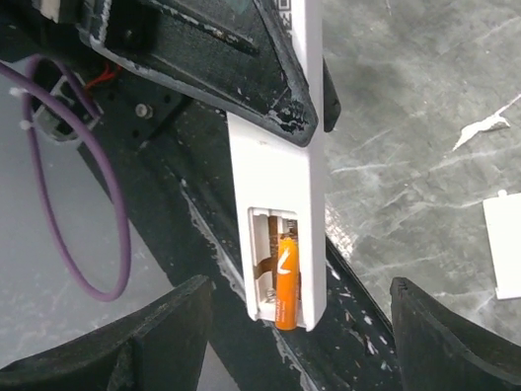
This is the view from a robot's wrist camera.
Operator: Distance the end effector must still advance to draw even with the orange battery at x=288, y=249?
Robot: About 32 millimetres along the axis.
